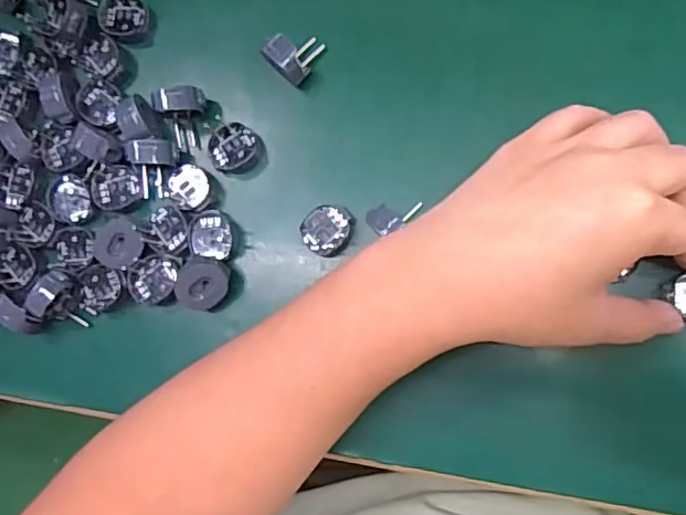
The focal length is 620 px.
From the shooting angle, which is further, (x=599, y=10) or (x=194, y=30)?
(x=194, y=30)

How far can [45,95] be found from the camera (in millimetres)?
356

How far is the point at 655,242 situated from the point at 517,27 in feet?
0.50

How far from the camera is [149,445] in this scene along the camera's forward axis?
29.6 centimetres

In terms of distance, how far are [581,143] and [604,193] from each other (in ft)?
0.13

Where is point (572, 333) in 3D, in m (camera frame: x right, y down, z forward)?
(0.100, 0.033, 0.268)

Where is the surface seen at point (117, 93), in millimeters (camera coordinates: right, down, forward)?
(-131, -96, 366)

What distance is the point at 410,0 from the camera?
0.34 metres

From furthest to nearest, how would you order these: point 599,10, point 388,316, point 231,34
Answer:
point 231,34 → point 599,10 → point 388,316

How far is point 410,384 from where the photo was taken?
0.34m

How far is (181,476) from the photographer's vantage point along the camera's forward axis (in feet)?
0.93

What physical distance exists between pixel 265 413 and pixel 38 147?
214 millimetres

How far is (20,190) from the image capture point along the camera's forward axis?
373mm

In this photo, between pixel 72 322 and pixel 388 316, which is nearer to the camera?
pixel 388 316

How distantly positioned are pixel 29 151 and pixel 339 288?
8.41 inches

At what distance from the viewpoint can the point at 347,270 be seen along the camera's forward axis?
0.28 metres

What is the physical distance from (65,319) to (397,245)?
0.696 ft

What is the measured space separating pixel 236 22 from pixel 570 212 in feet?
0.75

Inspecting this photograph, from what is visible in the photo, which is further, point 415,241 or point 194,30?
point 194,30

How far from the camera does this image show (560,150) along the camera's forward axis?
0.28 meters

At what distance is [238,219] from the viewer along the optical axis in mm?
356

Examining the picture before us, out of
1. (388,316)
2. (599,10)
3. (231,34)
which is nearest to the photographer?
(388,316)

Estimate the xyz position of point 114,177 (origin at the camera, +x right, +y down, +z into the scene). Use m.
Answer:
(-0.131, -0.046, 0.360)
